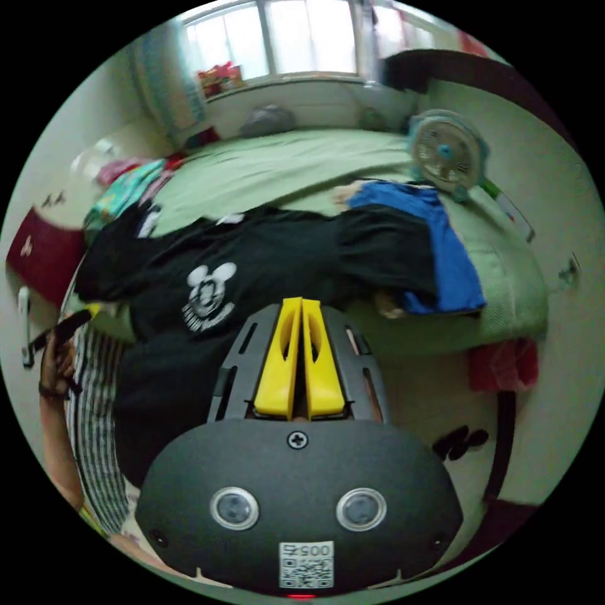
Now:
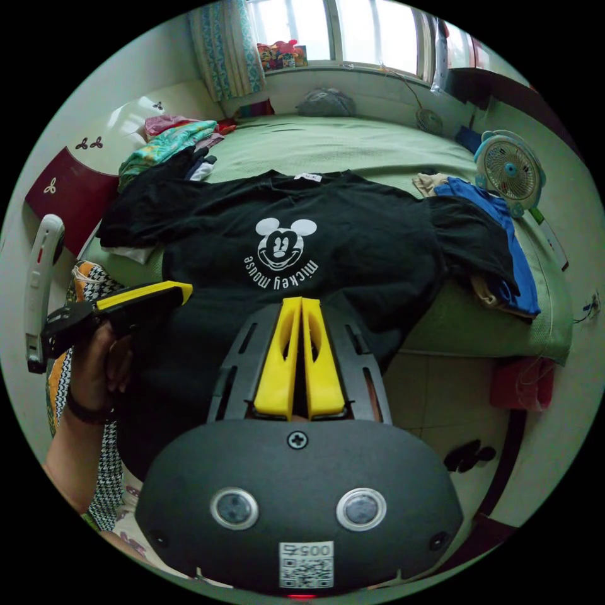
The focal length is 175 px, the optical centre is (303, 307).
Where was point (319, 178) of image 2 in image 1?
[239, 217]
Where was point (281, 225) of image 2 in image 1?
[208, 272]
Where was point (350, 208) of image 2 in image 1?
[263, 244]
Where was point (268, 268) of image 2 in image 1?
[197, 314]
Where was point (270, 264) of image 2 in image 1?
[198, 311]
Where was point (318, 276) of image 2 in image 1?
[233, 315]
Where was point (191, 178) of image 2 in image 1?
[140, 232]
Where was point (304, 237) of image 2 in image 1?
[225, 281]
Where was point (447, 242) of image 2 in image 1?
[348, 260]
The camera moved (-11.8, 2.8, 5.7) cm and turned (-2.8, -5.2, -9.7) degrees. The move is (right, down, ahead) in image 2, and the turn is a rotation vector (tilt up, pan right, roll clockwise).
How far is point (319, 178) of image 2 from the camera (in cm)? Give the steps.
In image 1: (239, 217)
Lens distortion: too large to triangulate
Depth by eye ≈ 33.9 cm
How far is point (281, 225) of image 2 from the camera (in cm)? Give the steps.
In image 1: (208, 272)
Lens distortion: too large to triangulate
Depth by eye ≈ 29.8 cm
